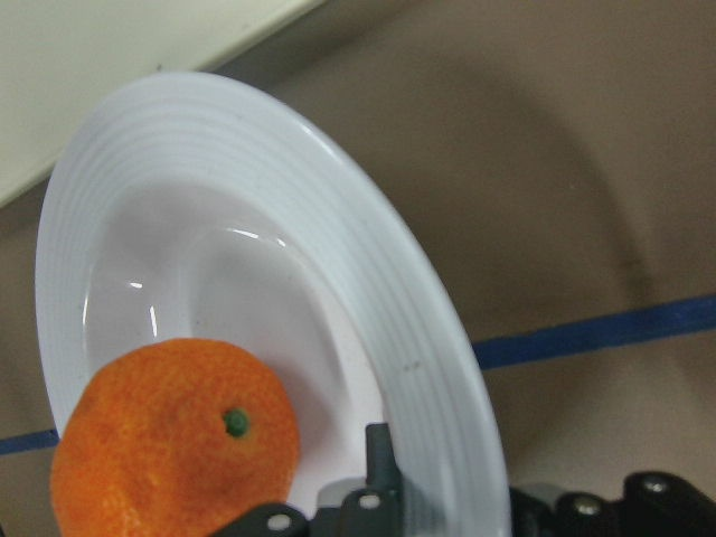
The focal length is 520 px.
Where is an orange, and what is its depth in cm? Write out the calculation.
Position in the image: (180, 441)
Edges: (63, 437), (298, 437)
Apparent span = 298 - 63 = 235 px
Actual span: about 7.0 cm
Depth = focal length * actual span / apparent span = 520 * 7.0 / 235 = 15.5 cm
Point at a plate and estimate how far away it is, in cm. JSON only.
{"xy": [205, 215], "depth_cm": 17.6}
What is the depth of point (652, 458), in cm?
15.4
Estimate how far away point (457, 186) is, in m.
0.162
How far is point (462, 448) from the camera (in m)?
0.116
